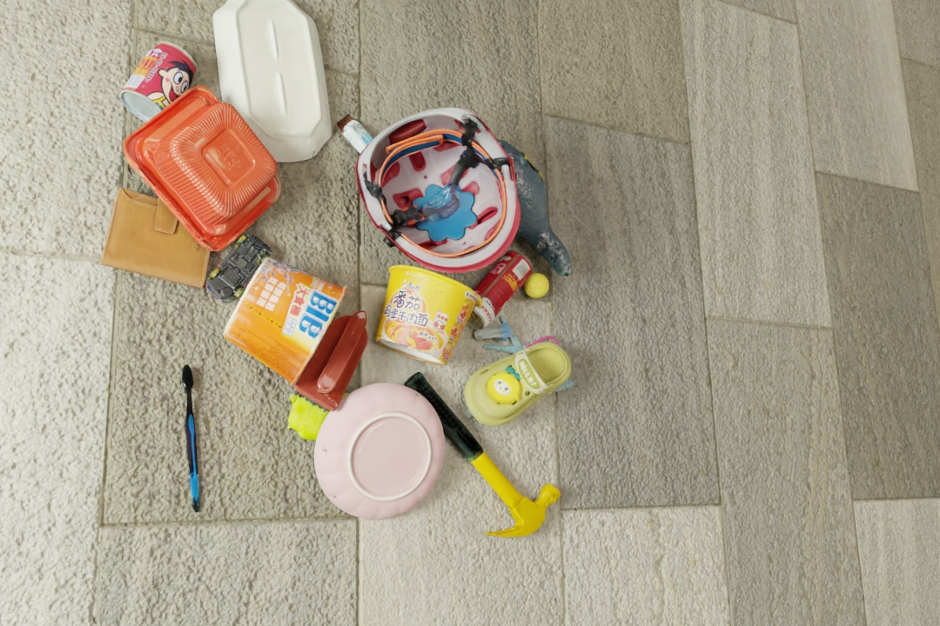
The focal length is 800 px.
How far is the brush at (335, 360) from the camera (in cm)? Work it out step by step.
Edge pixels: (364, 311), (313, 401)
Real size parallel to the image plane ~ 14.1 cm
Apparent size = sqrt((364 - 313)**2 + (401 - 311)**2) = 103 px
Depth = focal length * real size / apparent size = 800 * 14.1 / 103 = 109.5 cm
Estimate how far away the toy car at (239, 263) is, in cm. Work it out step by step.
Edge pixels: (262, 240), (213, 297)
Real size parallel to the image plane ~ 10.2 cm
Apparent size = sqrt((262 - 213)**2 + (297 - 240)**2) = 75 px
Depth = focal length * real size / apparent size = 800 * 10.2 / 75 = 108.8 cm
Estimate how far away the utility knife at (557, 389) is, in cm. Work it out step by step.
Edge pixels: (463, 400), (576, 385)
Real size parallel to the image plane ~ 17.8 cm
Apparent size = sqrt((576 - 463)**2 + (400 - 385)**2) = 114 px
Depth = focal length * real size / apparent size = 800 * 17.8 / 114 = 124.9 cm
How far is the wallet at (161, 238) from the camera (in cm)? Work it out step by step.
Edge pixels: (108, 228), (210, 253)
Real size parallel to the image plane ~ 13.7 cm
Apparent size = sqrt((210 - 108)**2 + (253 - 228)**2) = 105 px
Depth = focal length * real size / apparent size = 800 * 13.7 / 105 = 104.4 cm
